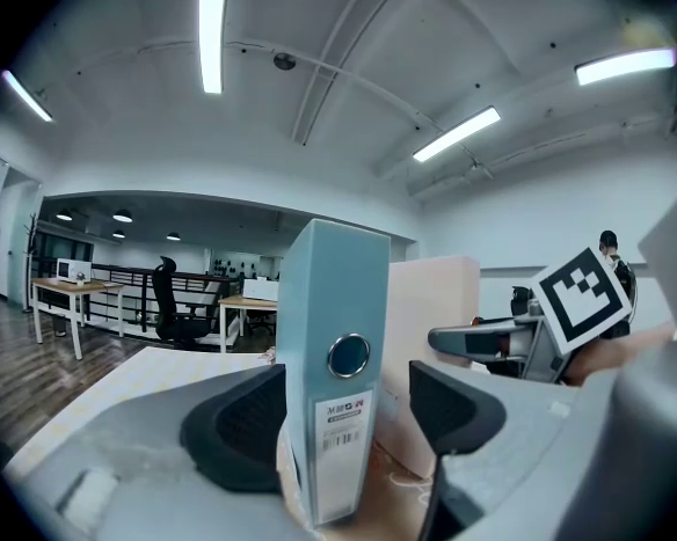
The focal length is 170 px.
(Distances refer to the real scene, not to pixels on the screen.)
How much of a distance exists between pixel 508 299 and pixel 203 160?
4957 mm

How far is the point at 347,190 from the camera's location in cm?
288.6

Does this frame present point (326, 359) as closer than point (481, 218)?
Yes

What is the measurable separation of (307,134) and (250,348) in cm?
332.6

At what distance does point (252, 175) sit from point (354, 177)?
5.602 ft

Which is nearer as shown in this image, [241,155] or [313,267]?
[313,267]

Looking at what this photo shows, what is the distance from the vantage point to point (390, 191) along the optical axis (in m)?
3.221

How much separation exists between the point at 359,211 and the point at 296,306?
10.056ft

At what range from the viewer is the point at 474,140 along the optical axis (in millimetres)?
1812

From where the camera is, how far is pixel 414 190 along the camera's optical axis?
3286mm

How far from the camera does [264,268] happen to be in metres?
6.175

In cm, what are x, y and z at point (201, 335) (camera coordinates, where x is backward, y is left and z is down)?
(-152.3, 146.2, 67.2)

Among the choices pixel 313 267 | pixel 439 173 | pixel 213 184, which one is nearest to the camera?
pixel 313 267

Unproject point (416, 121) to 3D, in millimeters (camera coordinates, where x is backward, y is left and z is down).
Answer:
(-1827, -1028, -2039)

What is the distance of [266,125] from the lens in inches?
91.31

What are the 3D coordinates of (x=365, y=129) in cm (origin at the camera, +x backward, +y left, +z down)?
(-224.8, -39.3, -216.9)

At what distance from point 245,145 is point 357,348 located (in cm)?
327.4

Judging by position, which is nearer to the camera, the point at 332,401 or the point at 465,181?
the point at 332,401

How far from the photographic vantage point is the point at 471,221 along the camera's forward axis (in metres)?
2.495

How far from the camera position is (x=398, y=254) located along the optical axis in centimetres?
414.3

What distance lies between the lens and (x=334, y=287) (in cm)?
9.7

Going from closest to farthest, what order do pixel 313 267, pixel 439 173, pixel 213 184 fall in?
pixel 313 267, pixel 213 184, pixel 439 173

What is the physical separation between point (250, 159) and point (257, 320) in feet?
9.410
